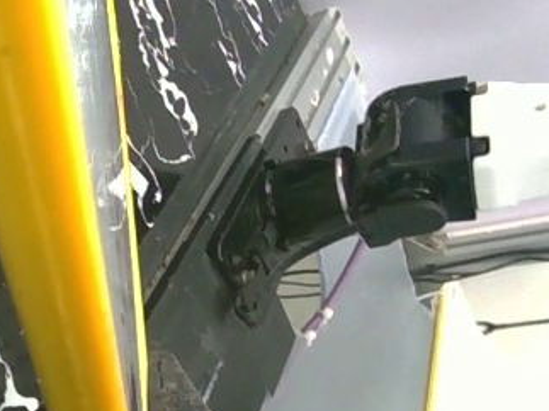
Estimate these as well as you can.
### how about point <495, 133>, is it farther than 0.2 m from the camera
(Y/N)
Y

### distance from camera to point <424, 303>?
The depth is 87.4 cm.

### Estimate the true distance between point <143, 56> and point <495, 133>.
roughly 20.8 cm

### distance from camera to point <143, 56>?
It's roughly 43.9 cm from the lens.

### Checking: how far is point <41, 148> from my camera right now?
Looks like 4.7 cm.

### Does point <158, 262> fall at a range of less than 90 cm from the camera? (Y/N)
Y

